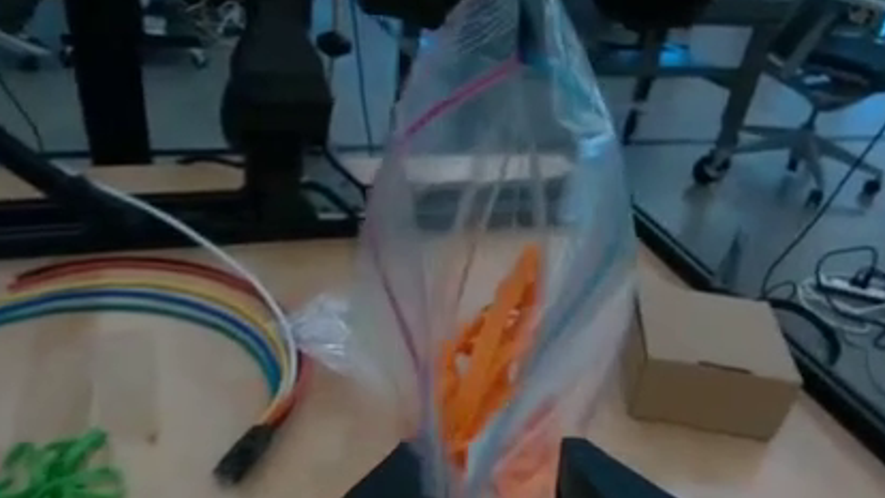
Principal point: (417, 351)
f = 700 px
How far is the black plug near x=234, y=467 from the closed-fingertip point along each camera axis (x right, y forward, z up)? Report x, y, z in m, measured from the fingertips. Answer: -0.122, 0.299, -0.050
